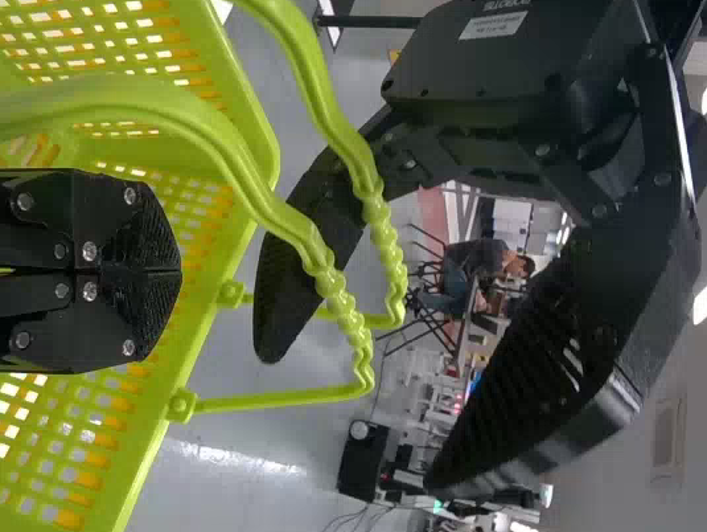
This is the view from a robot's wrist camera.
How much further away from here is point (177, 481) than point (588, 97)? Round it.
76 in
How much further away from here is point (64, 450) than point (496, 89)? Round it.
7 in
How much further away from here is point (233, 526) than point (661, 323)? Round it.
97 in
